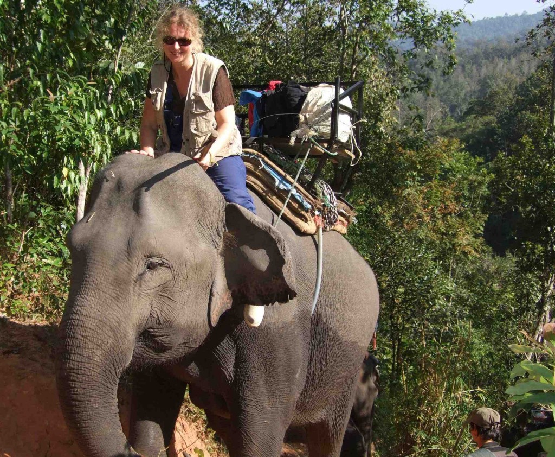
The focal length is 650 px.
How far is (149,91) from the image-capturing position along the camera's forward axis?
3764 mm

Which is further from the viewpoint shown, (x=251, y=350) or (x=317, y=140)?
(x=317, y=140)

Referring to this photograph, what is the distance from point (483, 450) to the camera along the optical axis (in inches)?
156

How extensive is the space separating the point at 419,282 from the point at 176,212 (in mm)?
6493

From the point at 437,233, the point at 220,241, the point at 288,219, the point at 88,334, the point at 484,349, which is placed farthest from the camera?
the point at 437,233

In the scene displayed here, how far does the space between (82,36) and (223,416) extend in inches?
151

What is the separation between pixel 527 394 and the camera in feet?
7.97

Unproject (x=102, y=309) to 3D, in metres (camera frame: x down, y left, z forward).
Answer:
(0.34, 0.73, 2.70)

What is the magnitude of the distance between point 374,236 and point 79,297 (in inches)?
293

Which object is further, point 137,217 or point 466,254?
point 466,254

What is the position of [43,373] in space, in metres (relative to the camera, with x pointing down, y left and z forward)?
(1.12, 1.82, 5.02)

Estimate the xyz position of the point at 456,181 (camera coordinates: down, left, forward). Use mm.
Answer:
(-1198, -4513, 16359)

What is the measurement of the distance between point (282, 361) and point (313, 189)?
1.47 metres

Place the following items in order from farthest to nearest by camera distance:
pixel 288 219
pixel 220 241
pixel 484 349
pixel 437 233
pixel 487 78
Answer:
1. pixel 487 78
2. pixel 437 233
3. pixel 484 349
4. pixel 288 219
5. pixel 220 241

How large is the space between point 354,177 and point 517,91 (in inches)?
1478

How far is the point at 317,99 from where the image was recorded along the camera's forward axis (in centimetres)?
443

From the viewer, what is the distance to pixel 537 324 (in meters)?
10.6

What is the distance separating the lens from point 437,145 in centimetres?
1407

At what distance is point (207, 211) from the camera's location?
3240mm

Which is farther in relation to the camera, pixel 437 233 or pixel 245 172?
pixel 437 233

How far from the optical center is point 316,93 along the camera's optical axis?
176 inches

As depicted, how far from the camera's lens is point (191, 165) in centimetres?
328

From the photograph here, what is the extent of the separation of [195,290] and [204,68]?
1296mm
